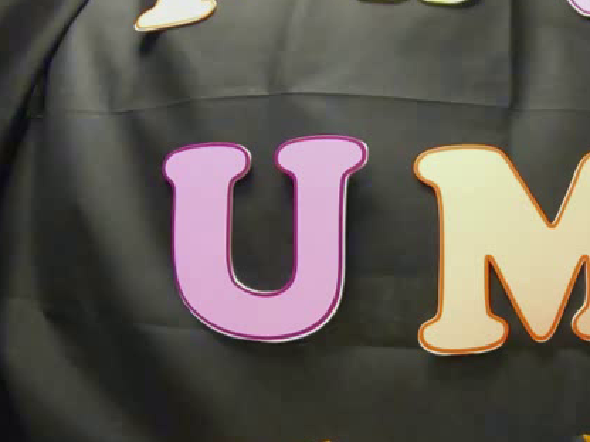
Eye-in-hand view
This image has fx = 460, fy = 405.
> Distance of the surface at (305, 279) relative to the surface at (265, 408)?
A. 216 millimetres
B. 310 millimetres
A.
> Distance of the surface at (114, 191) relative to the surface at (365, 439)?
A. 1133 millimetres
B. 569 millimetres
B.
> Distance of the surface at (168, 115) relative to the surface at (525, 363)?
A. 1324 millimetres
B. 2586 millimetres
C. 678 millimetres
C.
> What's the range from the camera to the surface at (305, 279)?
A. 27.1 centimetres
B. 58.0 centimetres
B.
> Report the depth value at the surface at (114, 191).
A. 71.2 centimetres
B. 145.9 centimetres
A.
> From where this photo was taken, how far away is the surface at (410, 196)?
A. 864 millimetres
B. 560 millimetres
B.
